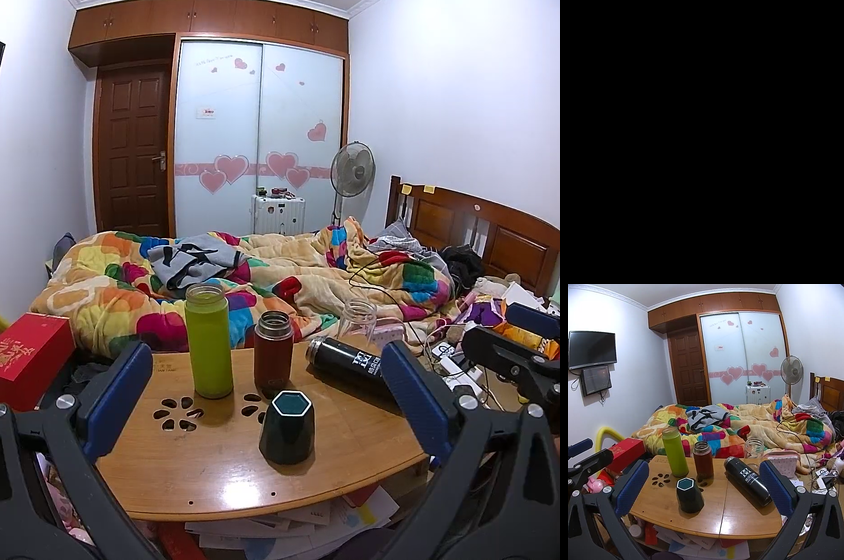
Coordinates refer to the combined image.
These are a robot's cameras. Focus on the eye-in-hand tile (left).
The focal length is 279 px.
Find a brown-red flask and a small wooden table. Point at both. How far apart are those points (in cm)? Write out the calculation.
Brown-red flask: at (274, 350), depth ≈ 40.2 cm
Small wooden table: at (222, 482), depth ≈ 26.2 cm
Offset in the image plane ≈ 15.5 cm
Depth offset = 40.2 - 26.2 = 14.0 cm
Distance = sqrt(offset in the image plane^2 + depth offset^2) = sqrt(15.5^2 + 14.0^2) = 20.9 cm
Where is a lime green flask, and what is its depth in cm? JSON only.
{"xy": [209, 339], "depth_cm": 36.9}
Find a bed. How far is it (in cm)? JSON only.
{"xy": [268, 278], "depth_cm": 98.9}
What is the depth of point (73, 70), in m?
1.637
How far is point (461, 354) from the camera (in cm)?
67.3
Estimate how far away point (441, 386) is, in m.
0.080
